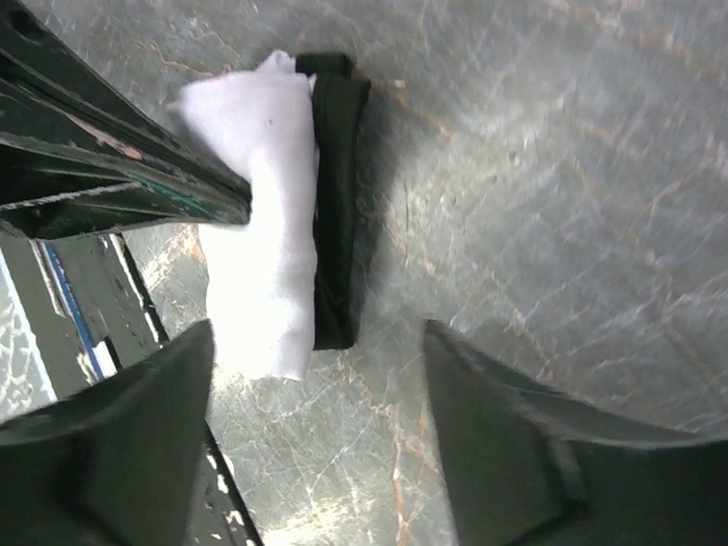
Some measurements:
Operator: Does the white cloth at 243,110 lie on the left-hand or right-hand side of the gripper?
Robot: Left
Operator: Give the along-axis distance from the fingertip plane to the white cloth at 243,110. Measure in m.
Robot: 0.061 m
